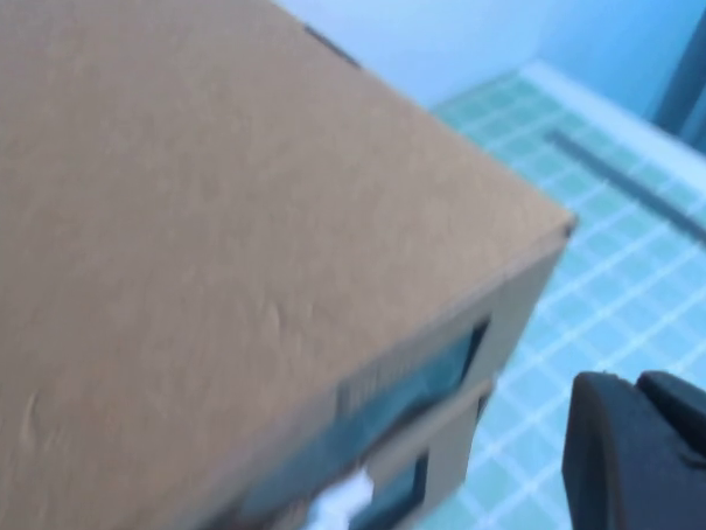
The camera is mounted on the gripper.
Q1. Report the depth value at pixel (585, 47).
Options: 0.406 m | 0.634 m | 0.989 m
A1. 0.989 m

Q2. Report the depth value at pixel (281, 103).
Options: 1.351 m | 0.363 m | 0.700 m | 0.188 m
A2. 0.363 m

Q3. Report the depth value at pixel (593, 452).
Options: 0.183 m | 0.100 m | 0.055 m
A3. 0.100 m

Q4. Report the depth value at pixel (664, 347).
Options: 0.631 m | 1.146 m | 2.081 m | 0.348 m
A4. 0.631 m

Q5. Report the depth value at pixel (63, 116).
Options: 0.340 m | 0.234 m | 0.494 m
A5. 0.340 m

